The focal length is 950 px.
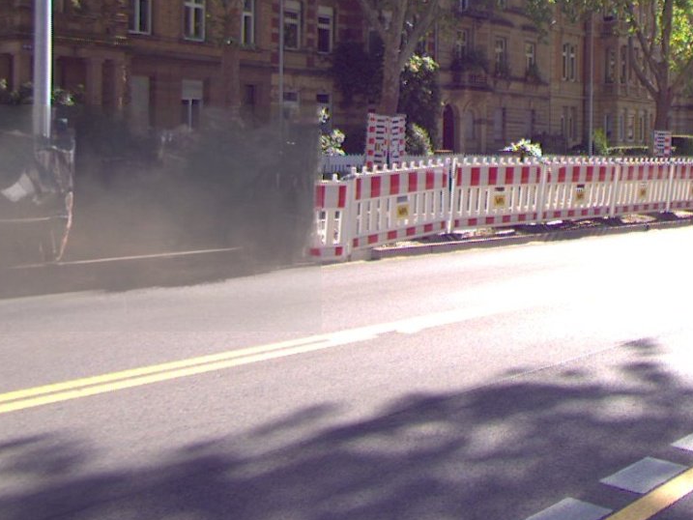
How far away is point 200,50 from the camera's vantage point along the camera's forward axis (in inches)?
1524

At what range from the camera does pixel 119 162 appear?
29.5 m

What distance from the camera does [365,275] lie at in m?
9.71

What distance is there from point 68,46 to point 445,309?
26856mm

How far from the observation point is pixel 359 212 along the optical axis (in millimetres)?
11631

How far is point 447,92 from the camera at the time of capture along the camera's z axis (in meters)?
49.5

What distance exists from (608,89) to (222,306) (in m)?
55.4

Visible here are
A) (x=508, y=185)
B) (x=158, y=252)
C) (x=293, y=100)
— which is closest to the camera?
(x=158, y=252)

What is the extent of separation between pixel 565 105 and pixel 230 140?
35123 mm

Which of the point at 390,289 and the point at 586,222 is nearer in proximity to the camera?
the point at 390,289

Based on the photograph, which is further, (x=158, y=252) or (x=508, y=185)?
(x=508, y=185)

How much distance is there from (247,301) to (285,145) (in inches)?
1357

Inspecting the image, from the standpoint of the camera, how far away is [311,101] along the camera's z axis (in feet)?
142

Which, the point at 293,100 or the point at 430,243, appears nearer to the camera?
the point at 430,243

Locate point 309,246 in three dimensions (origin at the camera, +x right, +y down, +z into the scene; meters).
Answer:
(-0.41, -0.15, 11.23)

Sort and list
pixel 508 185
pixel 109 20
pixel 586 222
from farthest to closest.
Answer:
1. pixel 109 20
2. pixel 586 222
3. pixel 508 185

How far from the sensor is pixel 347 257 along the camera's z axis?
36.4 feet

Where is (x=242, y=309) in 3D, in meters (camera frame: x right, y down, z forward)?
(-0.81, 0.37, 7.87)

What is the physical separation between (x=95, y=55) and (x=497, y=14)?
88.6 ft

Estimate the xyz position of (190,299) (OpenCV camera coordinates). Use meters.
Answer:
(-1.28, 0.30, 8.30)

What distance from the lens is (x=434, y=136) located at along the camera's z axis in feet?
162

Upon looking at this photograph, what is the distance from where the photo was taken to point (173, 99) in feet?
125

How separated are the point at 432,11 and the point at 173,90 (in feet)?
38.5
